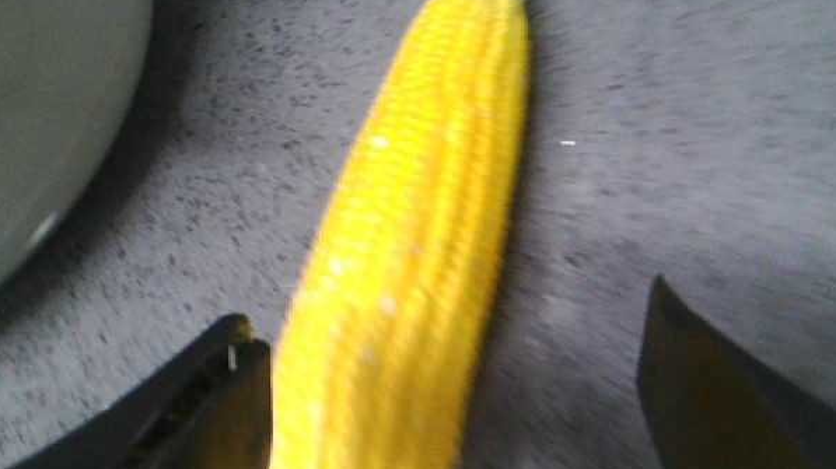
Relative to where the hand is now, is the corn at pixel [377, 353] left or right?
left
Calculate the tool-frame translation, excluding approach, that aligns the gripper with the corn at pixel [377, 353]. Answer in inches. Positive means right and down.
[-0.7, 1.2]
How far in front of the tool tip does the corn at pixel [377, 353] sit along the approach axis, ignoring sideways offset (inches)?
1.7
